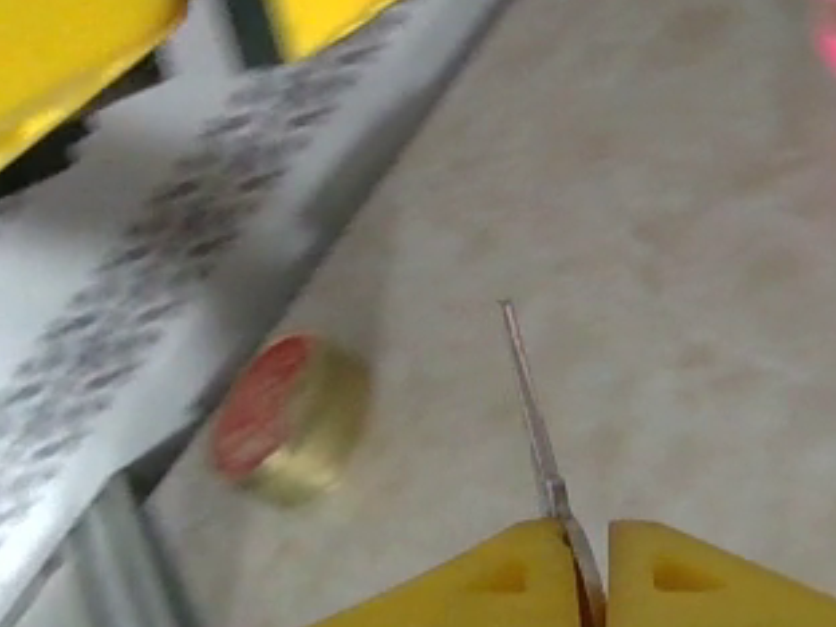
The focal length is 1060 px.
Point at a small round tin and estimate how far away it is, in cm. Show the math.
Pixel: (290, 416)
Edge pixels: (258, 490), (325, 342)
Span in the image = sqrt((325 - 258)^2 + (490 - 342)^2) = 162 px
True span: about 8.8 cm
Depth = focal length * true span / span in the image = 1060 * 8.8 / 162 = 57.6 cm
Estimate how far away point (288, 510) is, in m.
0.60
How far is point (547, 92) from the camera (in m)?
0.68
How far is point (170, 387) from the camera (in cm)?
78.4
